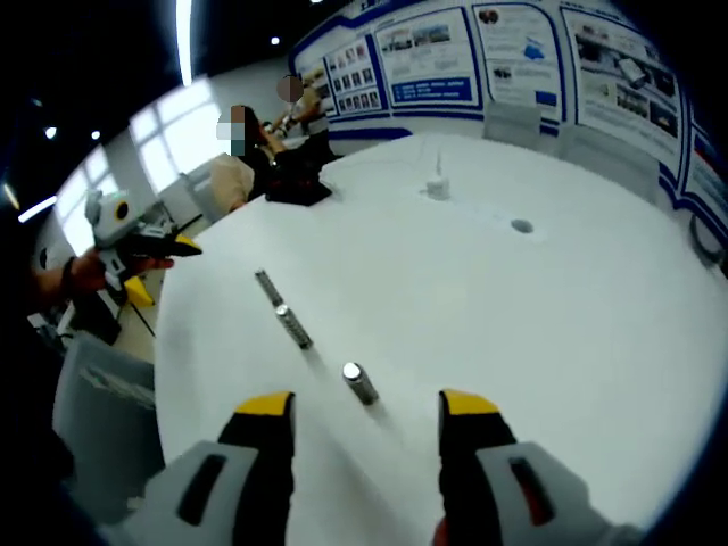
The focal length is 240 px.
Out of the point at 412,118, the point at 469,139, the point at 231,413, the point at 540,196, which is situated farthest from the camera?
the point at 412,118

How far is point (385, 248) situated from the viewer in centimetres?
33.6

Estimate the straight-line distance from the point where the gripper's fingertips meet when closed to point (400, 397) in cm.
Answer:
7.1

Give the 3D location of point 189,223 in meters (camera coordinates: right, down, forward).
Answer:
(-3.257, -1.069, 3.372)

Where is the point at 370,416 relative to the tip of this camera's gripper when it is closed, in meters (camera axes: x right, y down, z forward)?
(-0.002, 0.050, 0.050)

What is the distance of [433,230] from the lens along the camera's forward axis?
346 millimetres

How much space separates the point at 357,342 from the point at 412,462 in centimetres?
12.6

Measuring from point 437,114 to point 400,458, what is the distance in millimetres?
2581

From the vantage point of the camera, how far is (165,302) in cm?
37.5

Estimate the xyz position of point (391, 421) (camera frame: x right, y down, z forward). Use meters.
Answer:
(0.019, 0.112, 0.169)

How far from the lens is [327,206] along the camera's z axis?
48.6cm

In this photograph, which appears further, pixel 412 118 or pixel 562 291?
pixel 412 118

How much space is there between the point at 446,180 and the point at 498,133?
150.2 centimetres

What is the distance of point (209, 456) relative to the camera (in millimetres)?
48

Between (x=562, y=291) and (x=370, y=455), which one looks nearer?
(x=370, y=455)

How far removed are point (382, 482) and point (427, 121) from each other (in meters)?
2.701

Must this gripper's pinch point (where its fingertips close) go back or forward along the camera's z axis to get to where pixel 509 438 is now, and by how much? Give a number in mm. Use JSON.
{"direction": "back", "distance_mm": 66}

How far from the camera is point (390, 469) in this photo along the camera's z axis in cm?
13.9

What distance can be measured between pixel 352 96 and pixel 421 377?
11.481 ft

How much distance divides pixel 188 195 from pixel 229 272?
4.269 meters

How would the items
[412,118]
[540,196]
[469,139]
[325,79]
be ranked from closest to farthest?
[540,196]
[469,139]
[412,118]
[325,79]

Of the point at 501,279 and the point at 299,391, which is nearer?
the point at 299,391

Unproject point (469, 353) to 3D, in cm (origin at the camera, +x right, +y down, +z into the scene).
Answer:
(9.2, 6.5, 19.7)

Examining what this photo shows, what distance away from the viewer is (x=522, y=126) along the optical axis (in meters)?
1.144

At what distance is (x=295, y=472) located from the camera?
144 mm

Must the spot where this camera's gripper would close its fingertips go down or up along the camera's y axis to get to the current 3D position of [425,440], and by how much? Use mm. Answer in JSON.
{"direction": "down", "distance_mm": 61}

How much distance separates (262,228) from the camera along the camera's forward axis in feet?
1.606
